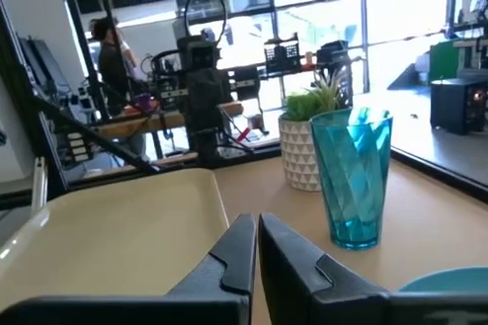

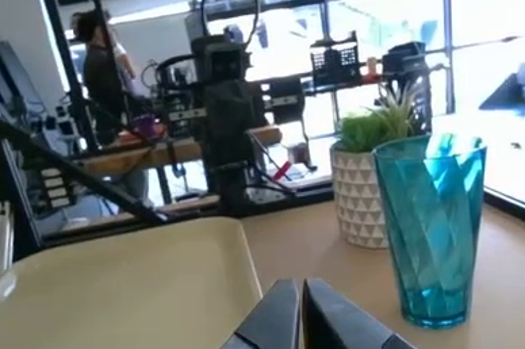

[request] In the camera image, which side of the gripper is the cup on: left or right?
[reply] right
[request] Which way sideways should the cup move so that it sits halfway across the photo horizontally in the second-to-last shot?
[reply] left
